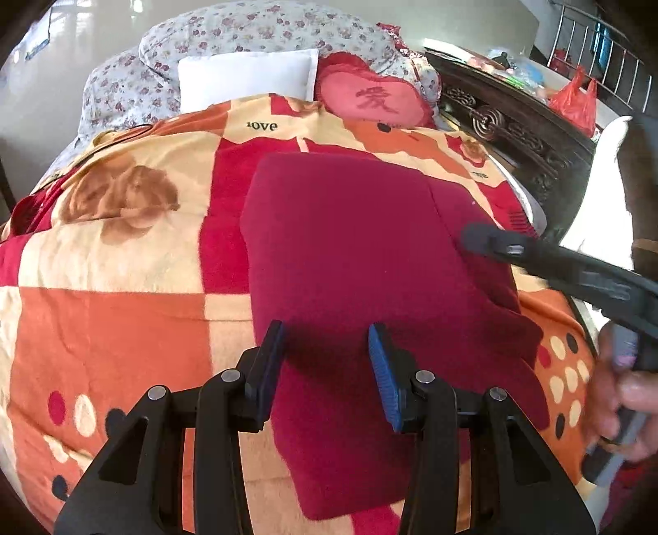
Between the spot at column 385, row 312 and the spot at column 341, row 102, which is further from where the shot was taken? the spot at column 341, row 102
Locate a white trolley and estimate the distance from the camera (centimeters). not in the image
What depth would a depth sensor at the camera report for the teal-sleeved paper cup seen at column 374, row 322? no teal-sleeved paper cup visible
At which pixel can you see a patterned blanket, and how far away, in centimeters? column 123, row 309, 15.8 cm
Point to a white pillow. column 246, row 74
